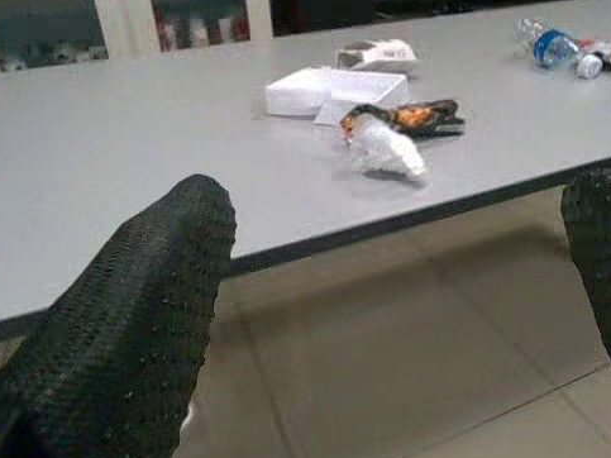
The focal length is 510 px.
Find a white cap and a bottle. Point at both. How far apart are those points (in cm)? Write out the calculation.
White cap: at (588, 66), depth ≈ 68.7 cm
Bottle: at (552, 47), depth ≈ 73.1 cm
Difference across the image ≈ 4.8 cm
Depth difference = 73.1 - 68.7 = 4.4 cm
Straight-line distance = √(difference across the image² + depth difference²) = √(4.8² + 4.4²) = 6.5 cm
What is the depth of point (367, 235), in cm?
38.7
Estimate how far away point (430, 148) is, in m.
0.505
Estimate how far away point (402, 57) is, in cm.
69.6
